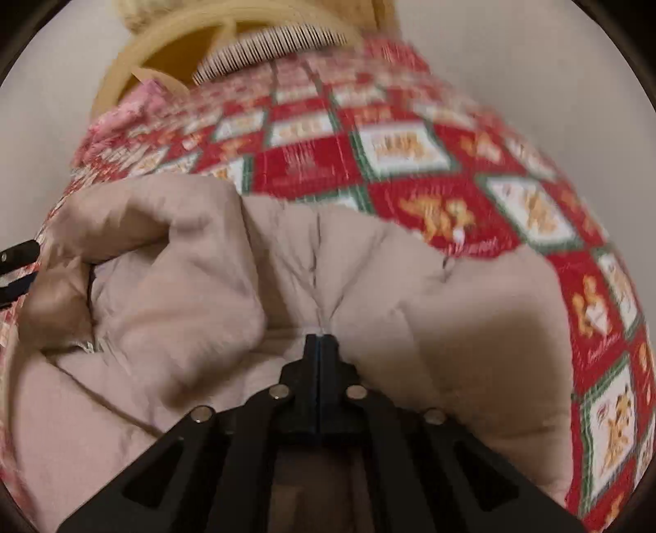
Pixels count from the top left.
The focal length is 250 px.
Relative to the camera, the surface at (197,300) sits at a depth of 12.0 cm.
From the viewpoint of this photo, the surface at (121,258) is 17.3 cm away.
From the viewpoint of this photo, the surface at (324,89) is 33.2 cm away.
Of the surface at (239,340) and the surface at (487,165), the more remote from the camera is the surface at (487,165).
